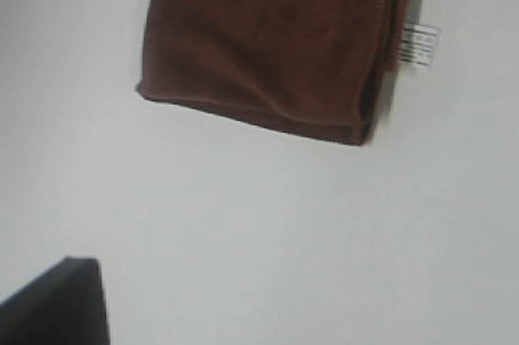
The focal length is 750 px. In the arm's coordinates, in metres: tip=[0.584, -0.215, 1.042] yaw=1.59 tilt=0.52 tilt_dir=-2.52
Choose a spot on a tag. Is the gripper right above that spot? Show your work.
Tag: at (421, 45)
Spot straight below the gripper: (507, 196)
Gap right in the picture ≈ -0.049 m
Gap up in the picture ≈ 0.087 m
Picture right, in the arm's axes = (cos(yaw), sin(yaw)) = (cos(1.59), sin(1.59)) = (-0.019, 1.000)
Picture up, in the arm's axes = (-sin(yaw), cos(yaw)) = (-1.000, -0.019)
Move = gap right × picture right + gap up × picture up = -0.049 × (-0.019, 1.000) + 0.087 × (-1.000, -0.019) = (-0.086, -0.051) m
Goal = tip + move = (0.584, -0.215) + (-0.086, -0.051) = (0.498, -0.266) m
Distance to move = √((-0.086)² + (-0.051)²) = 0.100 m
Lined up (within 0.02 m)? 0.100 ≥ 0.02, so no
